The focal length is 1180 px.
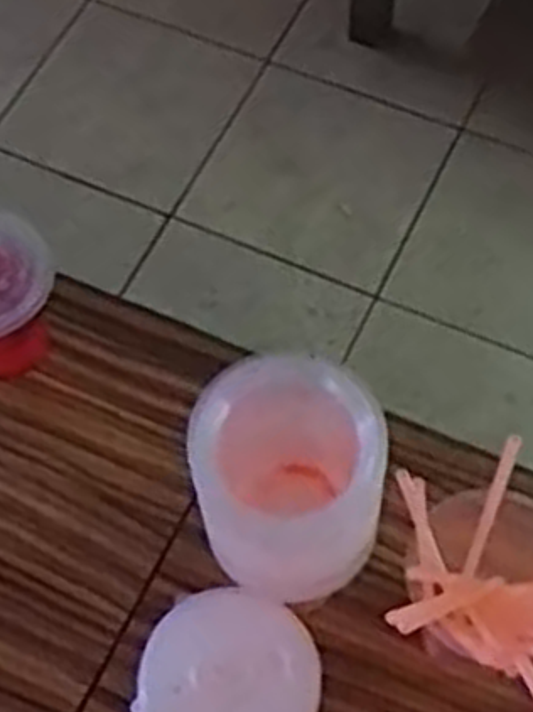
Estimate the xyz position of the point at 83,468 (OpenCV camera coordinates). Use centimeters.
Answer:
(-11.8, 7.2, 75.8)

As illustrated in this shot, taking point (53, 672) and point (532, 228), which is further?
point (532, 228)

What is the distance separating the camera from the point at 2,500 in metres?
0.752

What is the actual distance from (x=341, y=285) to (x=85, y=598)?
32.66 inches

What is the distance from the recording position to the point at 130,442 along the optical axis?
2.505 feet

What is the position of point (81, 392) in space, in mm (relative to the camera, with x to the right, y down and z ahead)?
(-122, 24, 780)

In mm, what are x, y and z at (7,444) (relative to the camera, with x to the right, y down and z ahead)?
(-169, 58, 769)

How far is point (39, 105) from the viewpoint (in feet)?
5.199

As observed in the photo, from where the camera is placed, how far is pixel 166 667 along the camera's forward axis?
61.5 cm

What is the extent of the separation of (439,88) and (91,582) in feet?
3.520

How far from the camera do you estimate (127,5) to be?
1.674 m

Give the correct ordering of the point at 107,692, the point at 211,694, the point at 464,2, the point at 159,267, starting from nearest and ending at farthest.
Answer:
the point at 211,694, the point at 107,692, the point at 159,267, the point at 464,2

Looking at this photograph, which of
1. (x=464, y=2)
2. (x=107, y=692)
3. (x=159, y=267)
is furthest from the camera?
(x=464, y=2)

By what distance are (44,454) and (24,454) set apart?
0.043ft

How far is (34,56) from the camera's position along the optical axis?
1620mm

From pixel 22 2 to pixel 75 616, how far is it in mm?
1185

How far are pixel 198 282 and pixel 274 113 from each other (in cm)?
28.4

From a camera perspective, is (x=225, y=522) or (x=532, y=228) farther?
(x=532, y=228)

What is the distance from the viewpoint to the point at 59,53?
1.622 m

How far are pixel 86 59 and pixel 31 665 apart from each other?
3.611ft

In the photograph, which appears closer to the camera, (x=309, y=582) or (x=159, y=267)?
(x=309, y=582)

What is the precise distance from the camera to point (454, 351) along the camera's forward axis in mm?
1450

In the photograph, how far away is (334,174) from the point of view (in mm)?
1537
